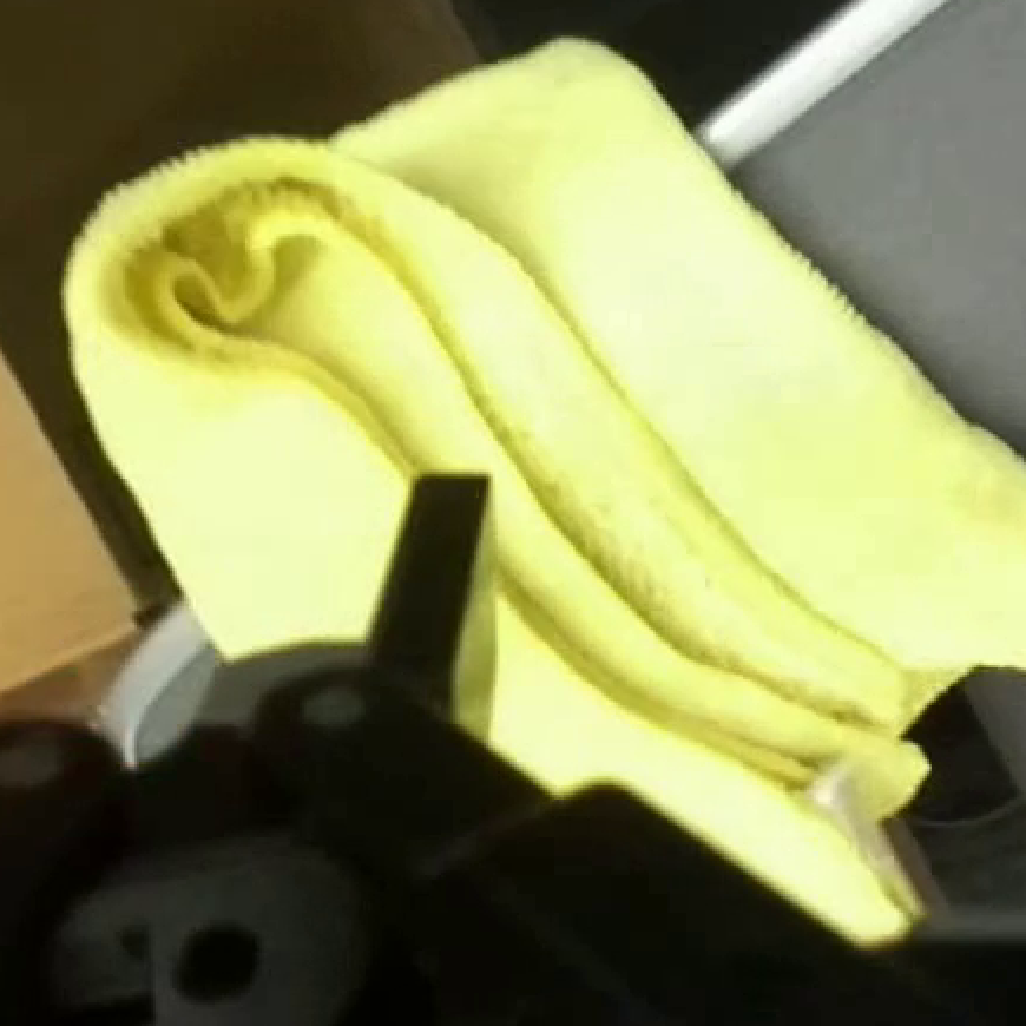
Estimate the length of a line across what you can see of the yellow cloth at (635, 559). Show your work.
Real size ~ 15.3 cm
Edges: (209, 151), (895, 808)
Size in the image = sqrt((895 - 209)**2 + (808 - 151)**2) = 950 px
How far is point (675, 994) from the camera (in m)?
0.082
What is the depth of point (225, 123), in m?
0.517
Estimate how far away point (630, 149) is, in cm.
25.3
